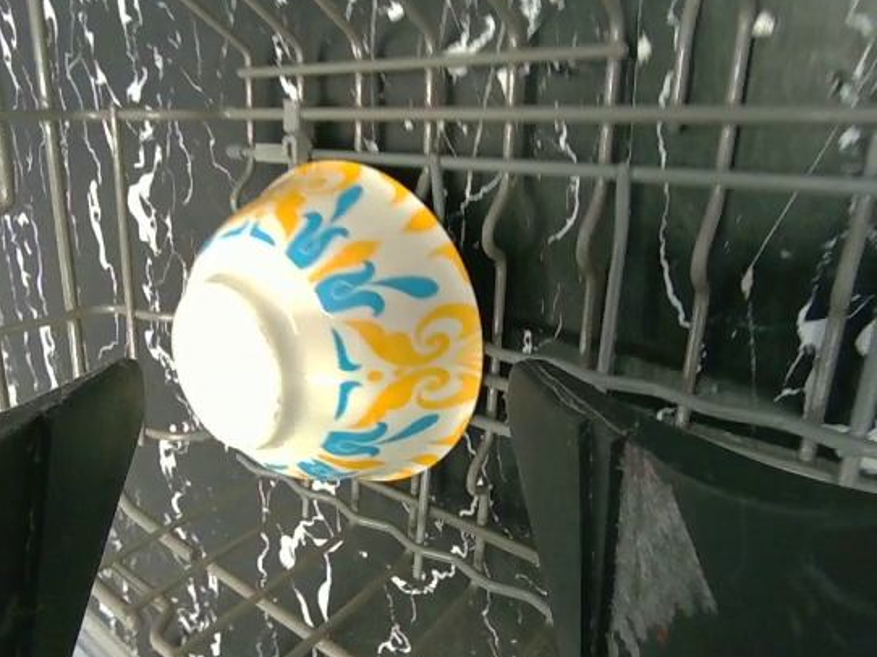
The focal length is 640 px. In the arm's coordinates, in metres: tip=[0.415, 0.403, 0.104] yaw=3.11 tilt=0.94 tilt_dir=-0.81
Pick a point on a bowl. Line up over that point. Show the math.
Bowl: at (329, 324)
Going straight down, the gripper lands at: (474, 313)
Offset right in the picture ≈ -0.023 m
Offset up in the picture ≈ 0.000 m
Picture right, in the arm's axes = (cos(yaw), sin(yaw)) = (cos(3.11), sin(3.11)) = (-1.000, 0.032)
Picture up, in the arm's axes = (-sin(yaw), cos(yaw)) = (-0.032, -1.000)
Move = offset right · picture right + offset up · picture up = -0.023 · (-1.000, 0.032) + 0.000 · (-0.032, -1.000) = (0.023, -0.001) m
New position = tip + move = (0.415, 0.403) + (0.023, -0.001) = (0.438, 0.402) m
Length of the move = √(0.023² + (-0.001)²) = 0.023 m
Lined up already (within 0.02 m)? 0.023 ≥ 0.02, so no
